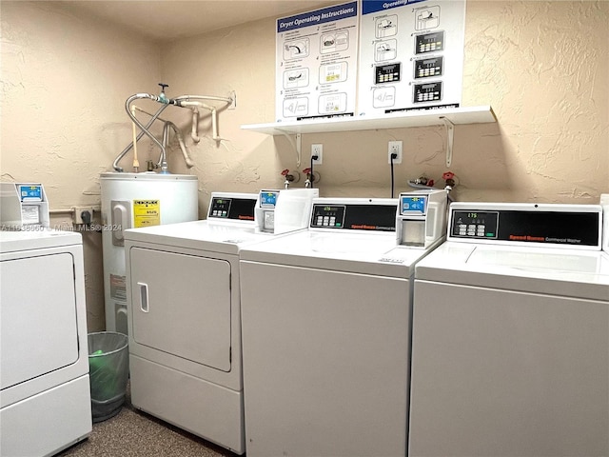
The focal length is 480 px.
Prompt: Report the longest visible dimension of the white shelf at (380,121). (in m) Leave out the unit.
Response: 1.17

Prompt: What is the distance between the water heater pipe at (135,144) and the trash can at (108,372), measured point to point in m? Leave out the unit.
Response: 1.30

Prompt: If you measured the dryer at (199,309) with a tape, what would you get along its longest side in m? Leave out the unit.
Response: 1.02

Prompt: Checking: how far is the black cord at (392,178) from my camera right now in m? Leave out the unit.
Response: 2.40

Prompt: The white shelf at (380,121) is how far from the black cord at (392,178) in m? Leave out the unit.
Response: 0.30

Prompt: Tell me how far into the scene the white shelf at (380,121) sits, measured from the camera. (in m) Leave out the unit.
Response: 2.27

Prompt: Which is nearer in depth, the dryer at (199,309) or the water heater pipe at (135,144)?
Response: dryer

